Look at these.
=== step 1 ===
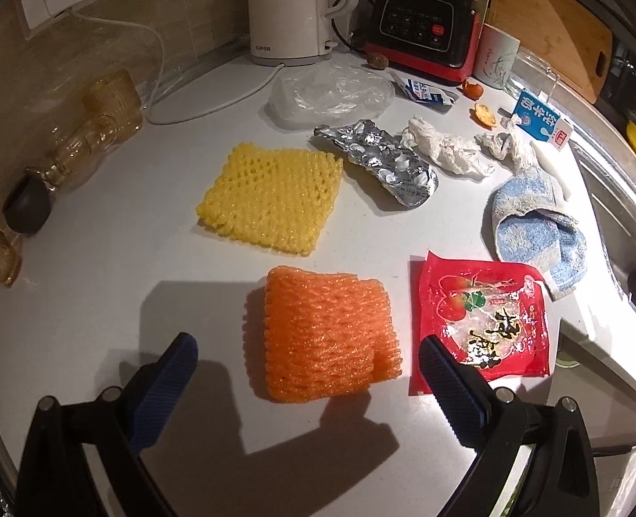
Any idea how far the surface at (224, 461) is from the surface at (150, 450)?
about 5.1 centimetres
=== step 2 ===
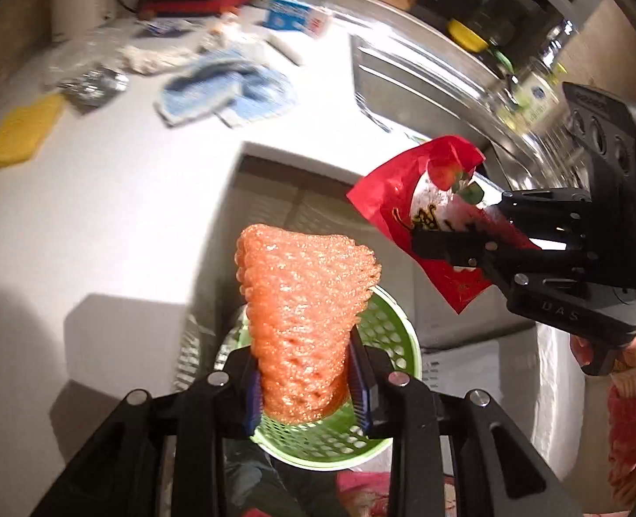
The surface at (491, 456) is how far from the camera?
about 4.1 centimetres
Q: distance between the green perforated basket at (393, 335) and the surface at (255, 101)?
about 36.4 centimetres
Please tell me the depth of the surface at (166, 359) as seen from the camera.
about 12.7 centimetres
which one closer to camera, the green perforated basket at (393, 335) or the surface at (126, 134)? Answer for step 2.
the surface at (126, 134)
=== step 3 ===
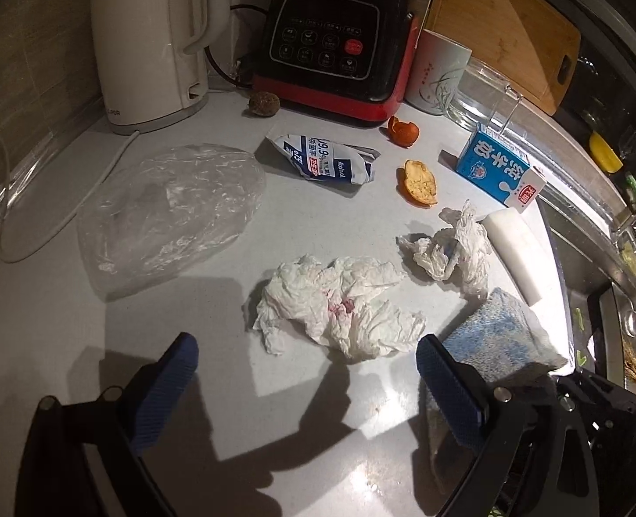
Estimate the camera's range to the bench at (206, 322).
about 15.4 centimetres
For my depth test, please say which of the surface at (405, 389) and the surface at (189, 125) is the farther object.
the surface at (189, 125)
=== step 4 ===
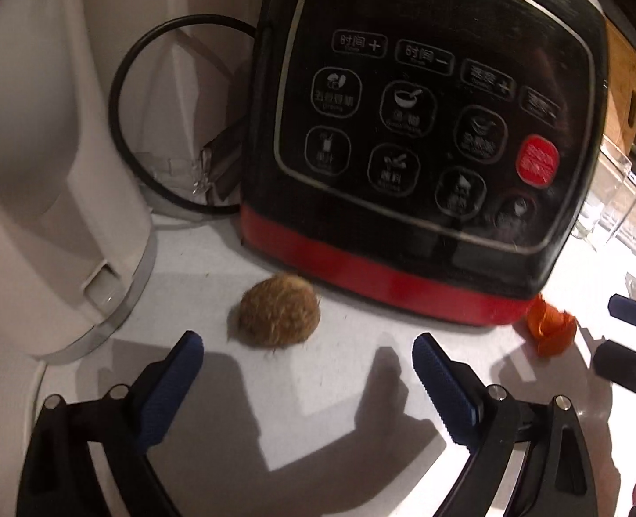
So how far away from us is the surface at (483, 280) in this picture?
about 10.4 centimetres
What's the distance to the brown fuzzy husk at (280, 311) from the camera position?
about 11.0 centimetres
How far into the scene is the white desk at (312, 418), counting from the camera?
about 10.4 centimetres
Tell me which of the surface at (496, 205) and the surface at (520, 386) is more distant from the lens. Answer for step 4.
the surface at (520, 386)
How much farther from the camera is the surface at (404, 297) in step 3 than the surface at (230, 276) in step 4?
3.6 centimetres
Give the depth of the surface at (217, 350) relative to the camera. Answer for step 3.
about 14.6 centimetres
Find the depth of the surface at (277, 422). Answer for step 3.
about 13.0 centimetres
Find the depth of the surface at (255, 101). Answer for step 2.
about 23.5 centimetres
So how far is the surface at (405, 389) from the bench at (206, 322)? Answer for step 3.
about 13.1 centimetres
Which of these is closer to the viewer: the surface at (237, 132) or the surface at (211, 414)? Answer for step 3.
the surface at (211, 414)
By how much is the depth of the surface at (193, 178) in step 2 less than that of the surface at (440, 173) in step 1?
5.4 centimetres
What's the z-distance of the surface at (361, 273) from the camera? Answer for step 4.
about 12.3 centimetres
